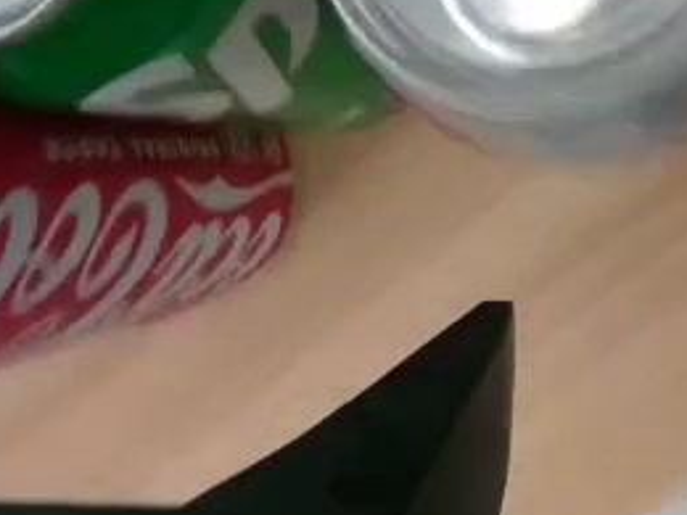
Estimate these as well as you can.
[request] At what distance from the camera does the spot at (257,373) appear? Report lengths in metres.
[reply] 0.251
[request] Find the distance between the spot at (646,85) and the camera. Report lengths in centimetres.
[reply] 8.6
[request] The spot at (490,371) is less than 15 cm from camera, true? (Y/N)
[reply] Y
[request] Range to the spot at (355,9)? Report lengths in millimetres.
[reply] 99
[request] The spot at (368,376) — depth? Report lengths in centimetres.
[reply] 23.7
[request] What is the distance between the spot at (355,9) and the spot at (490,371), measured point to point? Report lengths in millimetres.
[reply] 44
